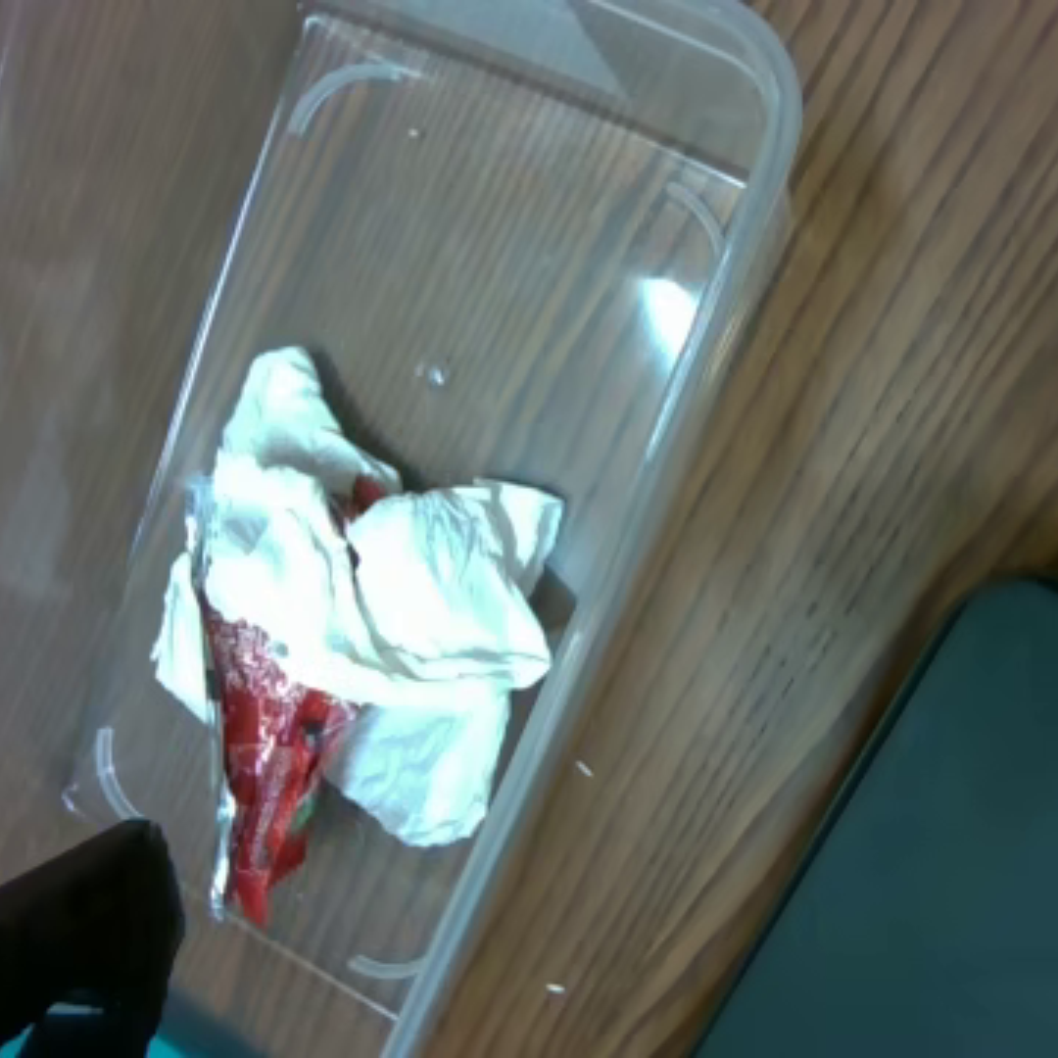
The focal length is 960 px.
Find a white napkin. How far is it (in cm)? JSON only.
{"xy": [407, 633], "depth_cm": 26.0}
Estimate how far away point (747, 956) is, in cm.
28.2
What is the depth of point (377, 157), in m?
0.283
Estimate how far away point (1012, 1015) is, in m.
0.260
